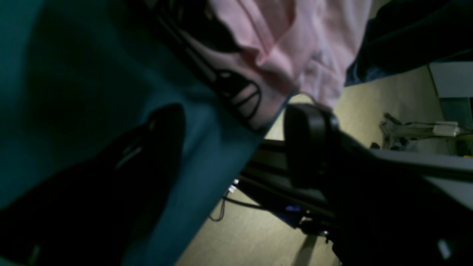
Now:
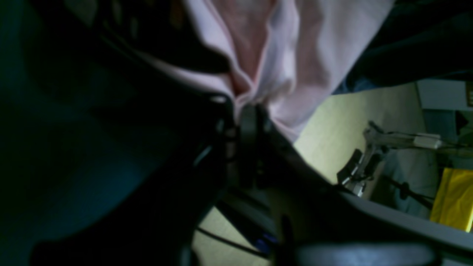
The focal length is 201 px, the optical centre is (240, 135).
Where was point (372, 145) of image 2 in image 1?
[390, 137]
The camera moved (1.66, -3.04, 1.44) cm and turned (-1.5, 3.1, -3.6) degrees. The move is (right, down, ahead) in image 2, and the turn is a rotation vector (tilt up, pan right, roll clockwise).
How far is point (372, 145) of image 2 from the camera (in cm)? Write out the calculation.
In image 1: (390, 137)
Lens distortion: small
Without the rotation = (390, 137) rotated by (1.5, -3.1, 3.6) degrees = (373, 140)
Shift in y = 140 − 145 = -5 px, too small to triangulate
Depth ≈ 154.7 cm
